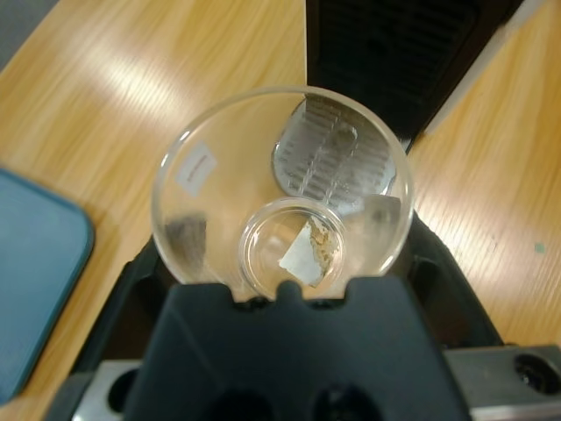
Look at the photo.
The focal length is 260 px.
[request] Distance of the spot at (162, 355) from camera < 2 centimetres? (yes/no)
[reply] No.
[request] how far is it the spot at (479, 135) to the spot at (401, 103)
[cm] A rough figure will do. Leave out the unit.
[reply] 9
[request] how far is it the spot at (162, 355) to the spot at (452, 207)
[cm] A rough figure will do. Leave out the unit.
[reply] 21
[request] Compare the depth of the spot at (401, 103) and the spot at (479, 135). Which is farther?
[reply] spot at (479, 135)
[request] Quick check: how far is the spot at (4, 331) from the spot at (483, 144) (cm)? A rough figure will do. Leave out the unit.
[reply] 41
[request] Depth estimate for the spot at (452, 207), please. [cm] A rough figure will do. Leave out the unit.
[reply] 19
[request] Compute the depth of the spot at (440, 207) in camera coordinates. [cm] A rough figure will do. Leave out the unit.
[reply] 19
